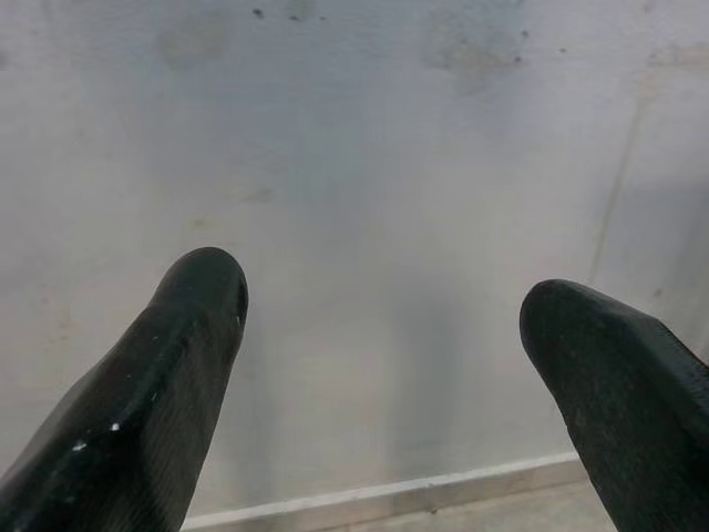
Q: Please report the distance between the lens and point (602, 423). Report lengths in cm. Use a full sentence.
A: Point (602, 423) sits 7.6 centimeters from the camera.
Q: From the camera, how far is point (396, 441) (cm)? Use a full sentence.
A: Along the camera's viewing axis, point (396, 441) is 79.0 centimeters out.
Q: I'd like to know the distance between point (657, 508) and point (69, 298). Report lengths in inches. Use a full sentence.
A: A string stretched from point (657, 508) to point (69, 298) would measure 24.1 inches.
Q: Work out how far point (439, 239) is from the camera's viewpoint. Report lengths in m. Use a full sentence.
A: From the lens, point (439, 239) is about 0.581 meters away.
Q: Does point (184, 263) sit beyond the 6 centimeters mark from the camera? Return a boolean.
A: true
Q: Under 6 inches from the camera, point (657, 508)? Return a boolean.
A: true
